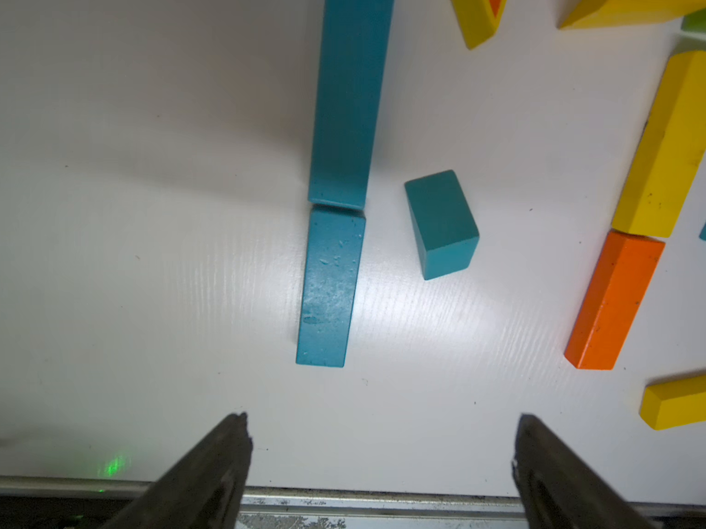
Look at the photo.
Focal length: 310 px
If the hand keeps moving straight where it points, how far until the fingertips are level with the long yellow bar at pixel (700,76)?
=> 4.7 inches
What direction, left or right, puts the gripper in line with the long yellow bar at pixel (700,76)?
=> right
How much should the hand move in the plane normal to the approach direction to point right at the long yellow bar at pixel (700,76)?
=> right 6.5 inches, up 3.7 inches
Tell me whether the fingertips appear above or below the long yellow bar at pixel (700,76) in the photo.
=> below
